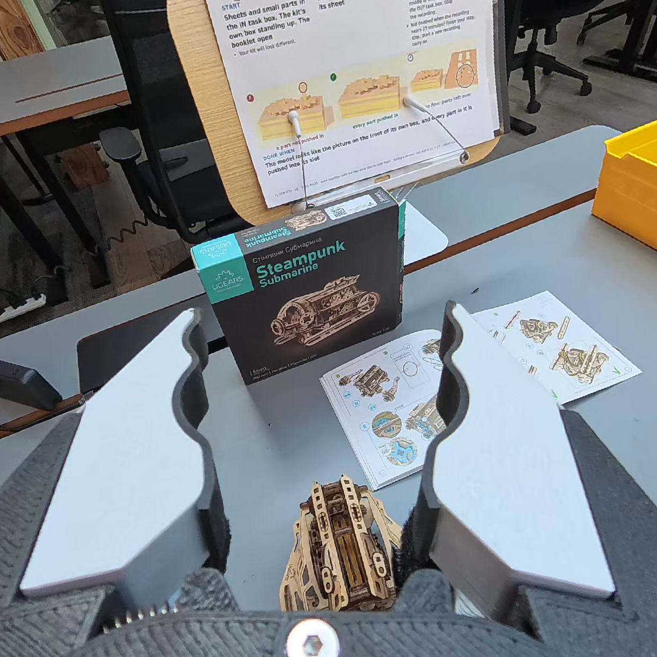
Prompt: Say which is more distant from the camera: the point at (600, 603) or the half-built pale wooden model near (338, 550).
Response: The half-built pale wooden model near (338, 550)

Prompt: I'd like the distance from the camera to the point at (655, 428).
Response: About 40.5 centimetres

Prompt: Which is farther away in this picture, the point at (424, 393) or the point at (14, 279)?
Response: The point at (14, 279)

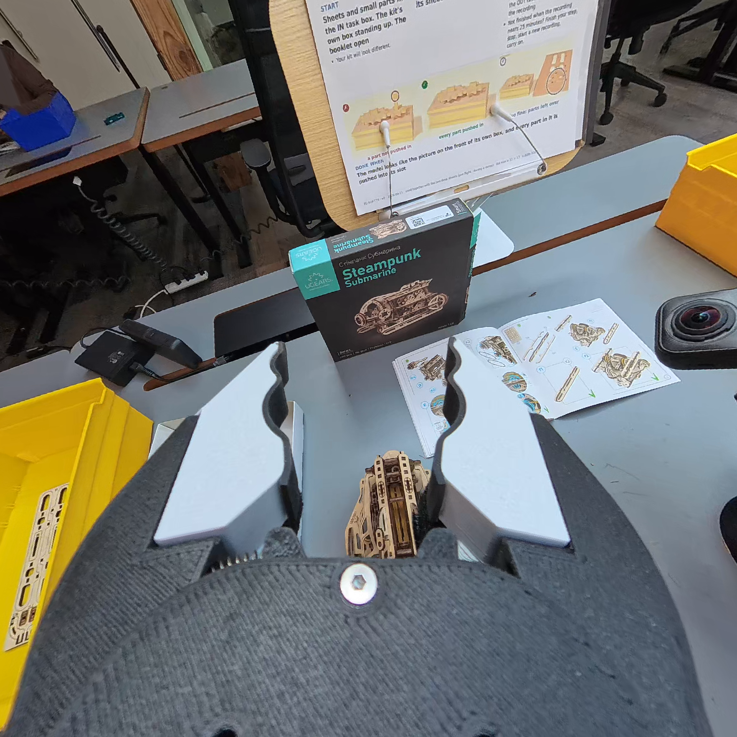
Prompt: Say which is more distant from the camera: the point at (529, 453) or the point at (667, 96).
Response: The point at (667, 96)

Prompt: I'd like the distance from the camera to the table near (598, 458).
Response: About 32.8 centimetres

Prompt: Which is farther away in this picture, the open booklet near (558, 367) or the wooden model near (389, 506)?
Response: The open booklet

